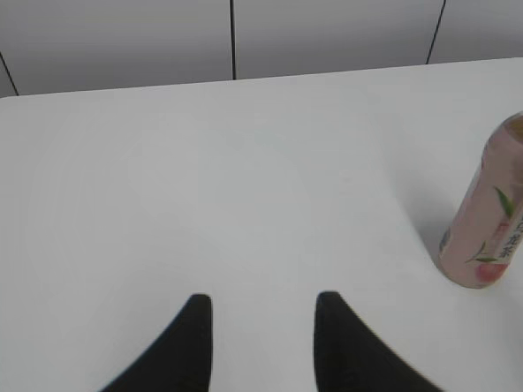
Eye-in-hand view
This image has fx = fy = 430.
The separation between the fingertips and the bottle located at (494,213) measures 0.312 metres.
